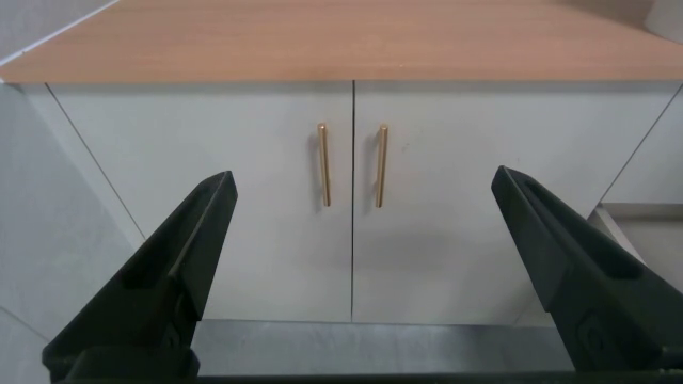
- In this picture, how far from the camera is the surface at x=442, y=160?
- Its depth is about 468 mm.
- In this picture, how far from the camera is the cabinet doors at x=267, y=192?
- Its depth is about 514 mm.
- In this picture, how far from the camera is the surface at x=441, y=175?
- Its depth is about 487 mm.
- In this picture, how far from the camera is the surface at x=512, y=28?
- Its depth is about 449 mm.
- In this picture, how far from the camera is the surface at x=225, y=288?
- Its depth is about 719 mm.
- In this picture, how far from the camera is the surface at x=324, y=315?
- Its depth is about 775 mm.
